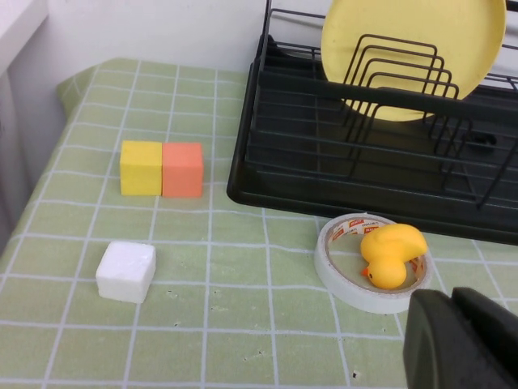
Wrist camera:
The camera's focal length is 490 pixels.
Which is nearer to the camera, would you say: the white block seen at x=126, y=267 or the plate seen at x=380, y=44?

the white block

Width across the white block seen at x=126, y=267, please. Use millimeters.

approx. 40 mm

